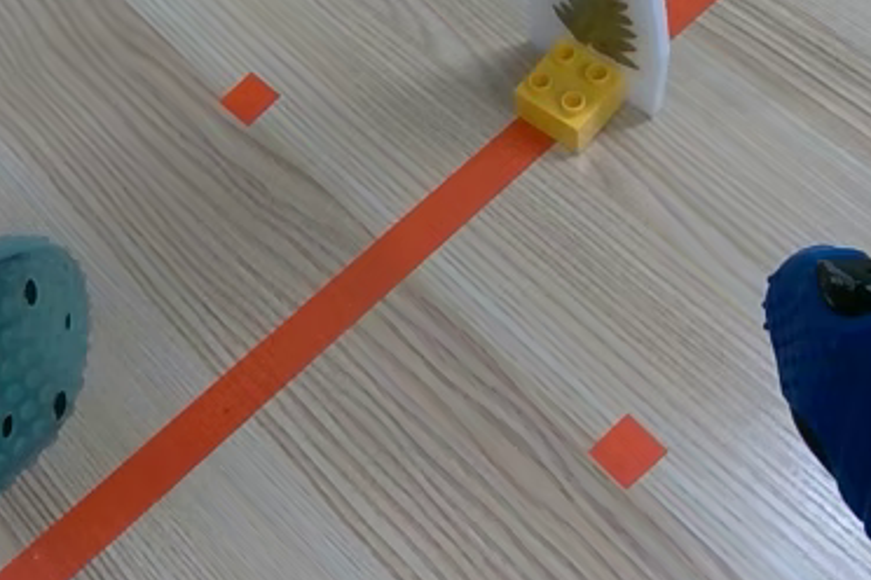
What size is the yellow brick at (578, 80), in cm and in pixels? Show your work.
True span ~ 3.7 cm
Edges: (545, 131), (597, 53)
Span in pixels = sqrt((597 - 545)**2 + (131 - 53)**2) = 94 px
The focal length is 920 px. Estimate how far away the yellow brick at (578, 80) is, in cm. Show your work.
Depth = focal length * true span / span in pixels = 920 * 3.7 / 94 = 36.2 cm
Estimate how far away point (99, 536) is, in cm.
31.7
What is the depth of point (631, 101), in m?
0.379
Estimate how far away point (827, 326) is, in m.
0.104
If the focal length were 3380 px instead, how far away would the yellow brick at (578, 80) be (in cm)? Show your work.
Depth = focal length * true span / span in pixels = 3380 * 3.7 / 94 = 133.0 cm
